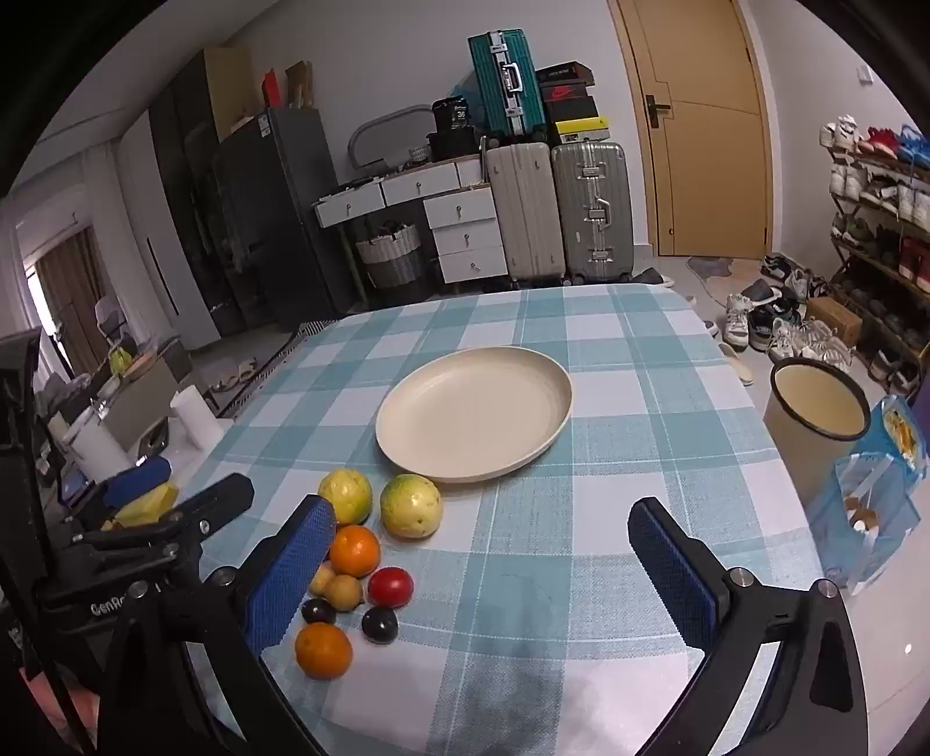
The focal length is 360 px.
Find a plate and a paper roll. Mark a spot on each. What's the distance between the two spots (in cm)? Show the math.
Plate: pixel (472, 416), depth: about 36.4 cm
Paper roll: pixel (189, 405), depth: about 54.4 cm
Offset in the image plane: about 58.4 cm
Depth offset = 54.4 - 36.4 = 18.0 cm
Total distance = sqrt(offset in the image plane^2 + depth offset^2) = sqrt(58.4^2 + 18.0^2) = 61.1 cm
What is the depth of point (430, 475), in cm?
27.7
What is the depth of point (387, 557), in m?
0.25
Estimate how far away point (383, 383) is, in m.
0.46
